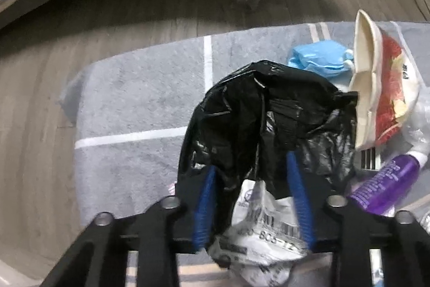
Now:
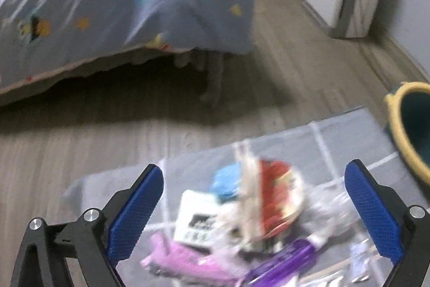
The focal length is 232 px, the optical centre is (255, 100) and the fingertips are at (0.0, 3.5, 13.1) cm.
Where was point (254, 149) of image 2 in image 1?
[336, 33]
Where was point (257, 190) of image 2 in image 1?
[380, 66]
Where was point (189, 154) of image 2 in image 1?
[248, 30]
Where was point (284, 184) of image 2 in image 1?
[397, 69]
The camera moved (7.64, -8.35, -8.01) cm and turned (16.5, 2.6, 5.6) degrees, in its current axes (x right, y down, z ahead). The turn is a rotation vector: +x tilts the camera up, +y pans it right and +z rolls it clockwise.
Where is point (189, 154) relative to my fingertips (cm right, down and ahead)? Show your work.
Match in image 1: (248, 30)
Lens distortion: too large to triangulate
Depth ≈ 33.1 cm
Right of the camera ≈ -9.8 cm
Down from the camera ≈ 8.1 cm
Offset = (right, down, depth) - fingertips = (-9.8, 8.1, 33.1) - (0.0, 3.5, 13.1) = (-9.8, 4.6, 20.0) cm
Between the fingers? no
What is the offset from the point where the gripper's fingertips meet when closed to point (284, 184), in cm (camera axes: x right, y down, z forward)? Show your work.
Match in image 1: (397, 69)
Lens distortion: too large to triangulate
Depth ≈ 25.3 cm
Right of the camera ≈ 3.3 cm
Down from the camera ≈ 9.5 cm
Offset = (right, down, depth) - fingertips = (3.3, 9.5, 25.3) - (0.0, 3.5, 13.1) = (3.3, 6.0, 12.2) cm
Between the fingers? no
